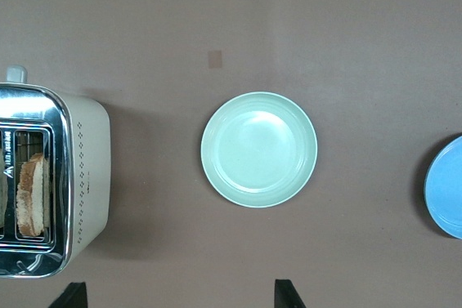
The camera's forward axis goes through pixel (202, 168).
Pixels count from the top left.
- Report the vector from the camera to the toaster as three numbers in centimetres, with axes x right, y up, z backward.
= -22.8, 6.3, -37.9
